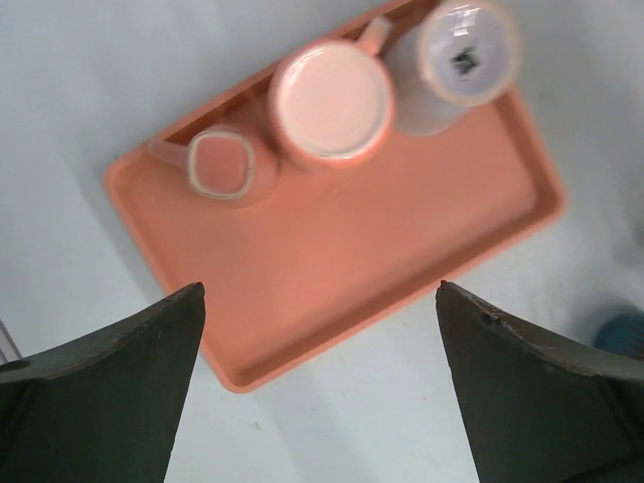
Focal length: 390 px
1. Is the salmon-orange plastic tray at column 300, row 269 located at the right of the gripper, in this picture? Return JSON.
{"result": false}
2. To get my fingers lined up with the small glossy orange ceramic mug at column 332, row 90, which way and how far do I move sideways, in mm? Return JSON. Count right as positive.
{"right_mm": 9}
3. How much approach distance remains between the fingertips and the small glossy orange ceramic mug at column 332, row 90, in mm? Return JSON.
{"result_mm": 150}
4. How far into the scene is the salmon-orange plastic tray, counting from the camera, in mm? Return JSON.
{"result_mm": 353}
